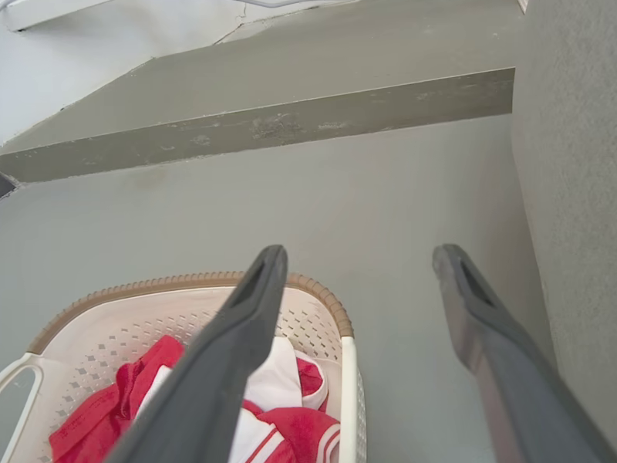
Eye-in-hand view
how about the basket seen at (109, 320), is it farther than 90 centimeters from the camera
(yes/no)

No

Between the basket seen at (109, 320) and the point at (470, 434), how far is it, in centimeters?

33.7 centimeters

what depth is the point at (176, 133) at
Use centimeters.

64.3 centimeters

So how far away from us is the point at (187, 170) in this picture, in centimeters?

66.6 centimeters

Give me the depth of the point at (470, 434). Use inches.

12.3 inches

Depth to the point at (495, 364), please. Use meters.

0.069 meters

